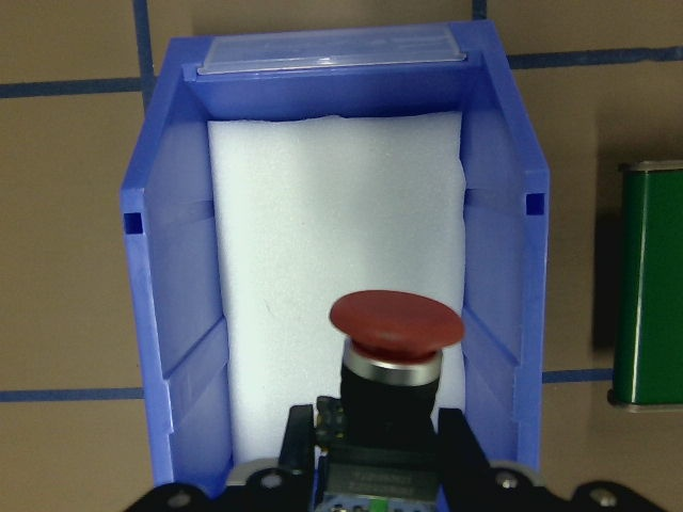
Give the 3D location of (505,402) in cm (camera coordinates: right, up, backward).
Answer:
(8.6, -7.7, -26.3)

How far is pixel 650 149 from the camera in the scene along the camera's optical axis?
1.191 feet

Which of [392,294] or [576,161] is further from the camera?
[576,161]

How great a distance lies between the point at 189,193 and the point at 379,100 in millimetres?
133

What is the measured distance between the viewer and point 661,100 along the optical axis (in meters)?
0.357

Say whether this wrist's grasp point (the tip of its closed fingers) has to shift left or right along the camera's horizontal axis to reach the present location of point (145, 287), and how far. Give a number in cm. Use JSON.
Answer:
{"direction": "left", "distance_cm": 10.9}

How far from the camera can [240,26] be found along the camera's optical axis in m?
0.349

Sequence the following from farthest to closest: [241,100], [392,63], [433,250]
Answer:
[433,250], [241,100], [392,63]

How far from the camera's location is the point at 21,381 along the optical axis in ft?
1.293

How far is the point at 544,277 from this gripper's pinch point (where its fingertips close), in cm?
12.4

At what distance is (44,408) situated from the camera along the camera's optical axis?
397 millimetres

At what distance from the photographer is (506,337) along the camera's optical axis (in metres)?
0.265

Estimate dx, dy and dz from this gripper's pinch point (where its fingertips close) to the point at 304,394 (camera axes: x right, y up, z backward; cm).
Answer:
(-4.2, -4.2, -20.3)

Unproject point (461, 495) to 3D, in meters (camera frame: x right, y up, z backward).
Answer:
(0.028, -0.057, -0.119)

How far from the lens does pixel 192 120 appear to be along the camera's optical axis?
304 mm

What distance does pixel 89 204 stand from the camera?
14.57 inches

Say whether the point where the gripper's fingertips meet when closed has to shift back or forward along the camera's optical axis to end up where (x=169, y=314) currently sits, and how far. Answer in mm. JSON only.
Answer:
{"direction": "forward", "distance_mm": 101}

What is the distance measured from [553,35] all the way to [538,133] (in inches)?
2.69

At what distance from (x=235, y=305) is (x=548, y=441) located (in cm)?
27.3

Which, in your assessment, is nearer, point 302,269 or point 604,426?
point 302,269

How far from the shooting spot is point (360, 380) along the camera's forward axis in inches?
5.19

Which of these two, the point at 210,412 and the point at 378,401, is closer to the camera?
the point at 378,401

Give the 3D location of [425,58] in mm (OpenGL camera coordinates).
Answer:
(48, 118, -291)

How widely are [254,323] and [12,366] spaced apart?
0.207 m

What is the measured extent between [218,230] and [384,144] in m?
0.129

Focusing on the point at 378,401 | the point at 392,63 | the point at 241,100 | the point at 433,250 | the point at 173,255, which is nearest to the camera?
the point at 378,401

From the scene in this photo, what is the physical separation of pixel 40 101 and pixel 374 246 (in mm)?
264
